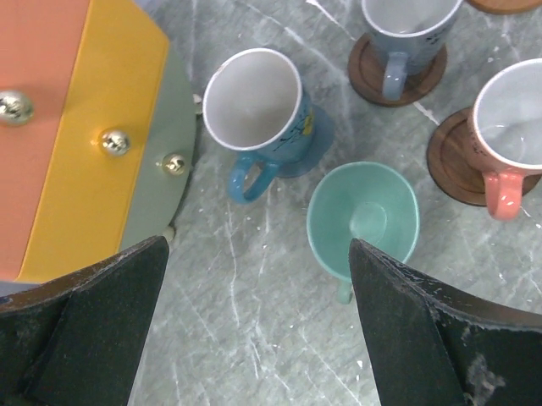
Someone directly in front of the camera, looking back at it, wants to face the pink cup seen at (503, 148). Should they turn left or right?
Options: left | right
left
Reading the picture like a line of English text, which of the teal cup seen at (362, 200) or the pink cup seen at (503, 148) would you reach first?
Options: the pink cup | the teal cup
the teal cup
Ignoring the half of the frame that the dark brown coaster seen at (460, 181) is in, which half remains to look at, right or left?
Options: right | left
left
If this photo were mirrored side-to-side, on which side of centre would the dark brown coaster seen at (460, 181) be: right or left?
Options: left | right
left
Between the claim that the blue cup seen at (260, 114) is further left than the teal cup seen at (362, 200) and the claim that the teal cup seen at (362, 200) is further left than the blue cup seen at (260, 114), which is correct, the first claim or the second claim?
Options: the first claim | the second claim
the first claim
